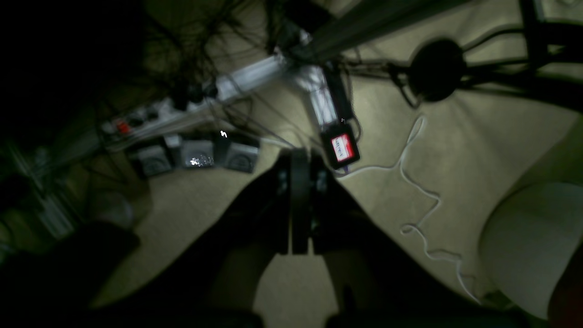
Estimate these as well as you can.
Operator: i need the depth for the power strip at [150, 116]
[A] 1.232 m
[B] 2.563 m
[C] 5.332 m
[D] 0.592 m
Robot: [D] 0.592 m
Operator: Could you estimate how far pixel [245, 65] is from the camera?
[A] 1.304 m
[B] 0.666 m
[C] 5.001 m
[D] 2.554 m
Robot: [B] 0.666 m
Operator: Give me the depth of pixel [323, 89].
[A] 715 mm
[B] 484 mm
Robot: [A] 715 mm
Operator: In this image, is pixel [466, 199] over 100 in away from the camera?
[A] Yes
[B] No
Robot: [B] No
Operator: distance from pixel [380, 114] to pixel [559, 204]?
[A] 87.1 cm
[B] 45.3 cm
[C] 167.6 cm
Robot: [A] 87.1 cm
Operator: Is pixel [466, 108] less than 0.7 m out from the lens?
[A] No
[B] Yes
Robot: [A] No
